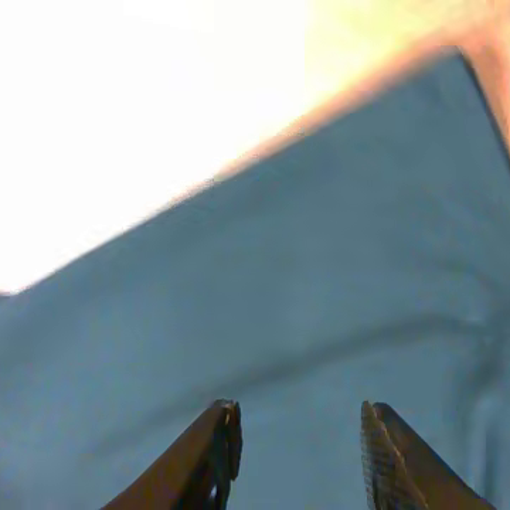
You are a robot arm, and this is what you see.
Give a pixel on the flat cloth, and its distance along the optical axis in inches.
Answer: (275, 284), 10 in
